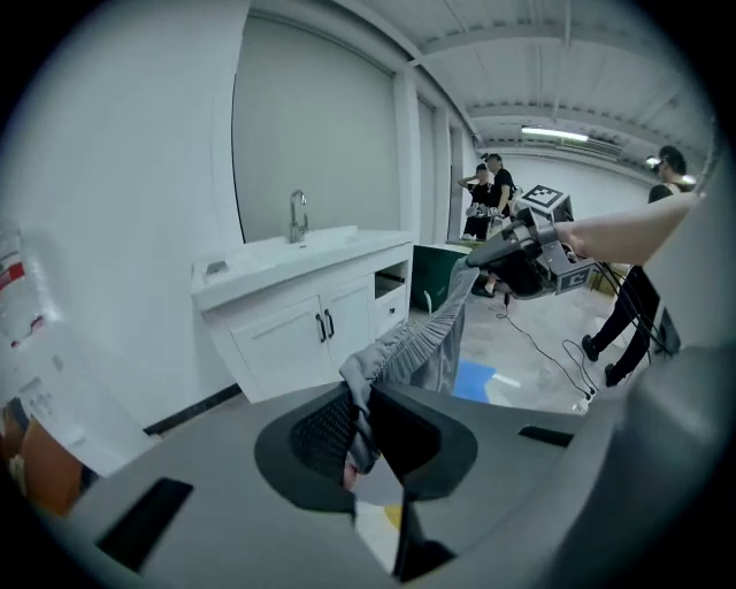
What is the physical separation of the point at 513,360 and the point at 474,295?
3.605ft

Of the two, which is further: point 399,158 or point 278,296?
point 399,158

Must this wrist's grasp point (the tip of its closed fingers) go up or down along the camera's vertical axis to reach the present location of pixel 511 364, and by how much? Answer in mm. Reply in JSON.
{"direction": "down", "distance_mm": 419}

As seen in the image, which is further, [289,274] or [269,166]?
[269,166]

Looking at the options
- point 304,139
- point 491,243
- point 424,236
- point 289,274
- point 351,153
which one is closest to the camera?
point 491,243

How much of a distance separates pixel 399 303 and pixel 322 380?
23.66 inches

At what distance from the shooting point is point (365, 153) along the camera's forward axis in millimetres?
1222

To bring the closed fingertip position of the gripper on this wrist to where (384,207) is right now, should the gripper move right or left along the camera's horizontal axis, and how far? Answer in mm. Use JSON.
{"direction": "right", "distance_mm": 171}

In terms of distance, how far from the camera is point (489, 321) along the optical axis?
1427 mm

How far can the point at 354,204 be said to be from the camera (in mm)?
1316

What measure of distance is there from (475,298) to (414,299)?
32.42 inches

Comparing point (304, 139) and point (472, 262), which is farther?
point (304, 139)

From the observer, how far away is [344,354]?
0.773m

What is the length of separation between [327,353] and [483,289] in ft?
6.851

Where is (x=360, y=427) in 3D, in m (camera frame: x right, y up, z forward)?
(-0.004, -0.086, 0.097)

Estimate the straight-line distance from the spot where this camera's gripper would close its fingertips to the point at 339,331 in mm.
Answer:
616

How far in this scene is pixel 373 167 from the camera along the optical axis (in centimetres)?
133.3

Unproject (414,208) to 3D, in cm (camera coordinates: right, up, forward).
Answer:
(52.2, 95.1, 173.2)

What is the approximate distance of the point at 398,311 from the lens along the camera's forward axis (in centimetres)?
103.8

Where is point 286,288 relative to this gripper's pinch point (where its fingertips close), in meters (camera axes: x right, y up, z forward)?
(-0.242, 0.076, 0.373)

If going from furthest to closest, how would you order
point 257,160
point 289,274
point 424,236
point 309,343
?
point 424,236 → point 257,160 → point 309,343 → point 289,274

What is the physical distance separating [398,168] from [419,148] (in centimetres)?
36.4

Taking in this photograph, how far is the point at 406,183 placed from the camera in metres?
1.606

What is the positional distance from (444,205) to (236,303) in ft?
9.689

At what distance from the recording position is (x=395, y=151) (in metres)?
1.460

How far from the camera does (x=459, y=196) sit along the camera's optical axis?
2.798 metres

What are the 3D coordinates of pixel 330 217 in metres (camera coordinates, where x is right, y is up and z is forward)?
(-0.265, 0.576, 1.198)
